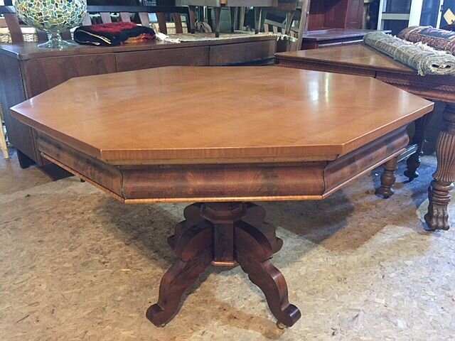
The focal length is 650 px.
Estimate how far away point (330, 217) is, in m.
2.81
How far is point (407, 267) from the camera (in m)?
2.40
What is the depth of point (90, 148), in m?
1.65
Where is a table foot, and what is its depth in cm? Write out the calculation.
Position in the image: (223, 249)
Edges: (165, 273), (280, 248)
Apparent span = √((280 - 165)² + (273 - 248)²) = 118 px
Actual span ≈ 38.2 cm
Distance = focal length · actual span / apparent span = 650 · 38.2 / 118 = 210.4 cm
